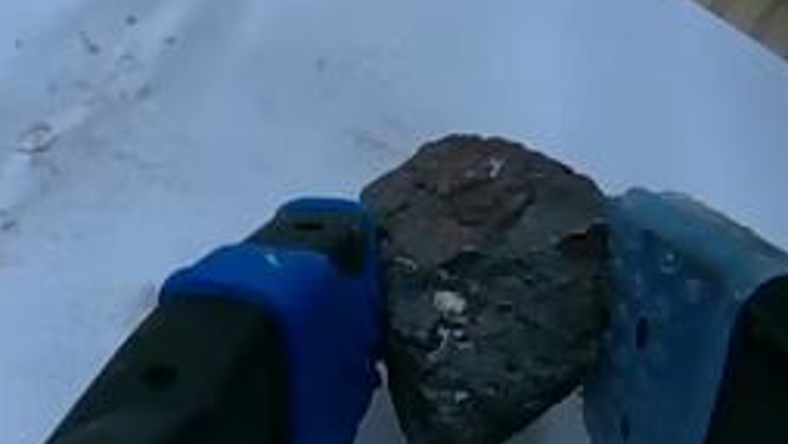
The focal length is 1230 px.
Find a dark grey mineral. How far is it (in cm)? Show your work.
Pixel: (497, 231)
Endpoints: (476, 137), (516, 432)
Apparent size = √((516 − 476)² + (432 − 137)²) = 298 px
Real size ≈ 3.3 cm
Distance = focal length × real size ÷ apparent size = 1230 × 3.3 ÷ 298 = 13.6 cm
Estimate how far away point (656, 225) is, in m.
0.123
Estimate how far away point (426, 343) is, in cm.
12.8
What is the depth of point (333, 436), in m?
0.127
